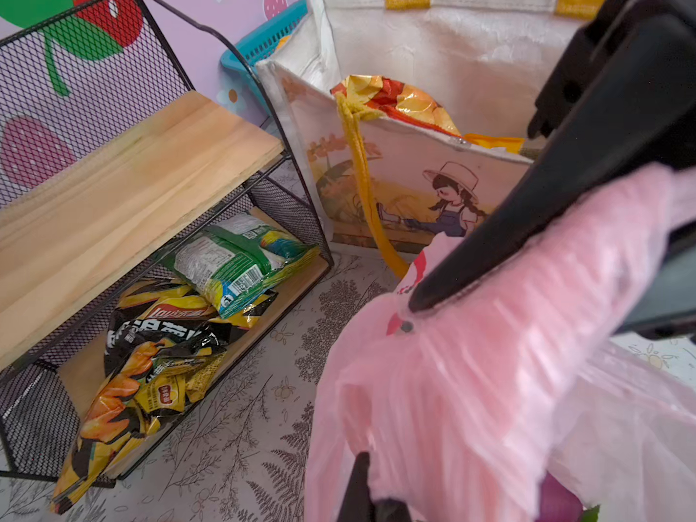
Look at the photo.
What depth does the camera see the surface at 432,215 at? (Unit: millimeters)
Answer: 312 millimeters
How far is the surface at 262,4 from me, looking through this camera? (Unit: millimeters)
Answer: 596 millimeters
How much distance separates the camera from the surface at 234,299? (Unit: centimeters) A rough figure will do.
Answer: 33 centimeters
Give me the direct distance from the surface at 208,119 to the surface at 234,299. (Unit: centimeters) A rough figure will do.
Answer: 16 centimeters
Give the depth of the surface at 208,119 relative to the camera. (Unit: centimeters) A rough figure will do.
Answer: 32 centimeters
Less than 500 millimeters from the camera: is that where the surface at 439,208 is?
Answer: Yes
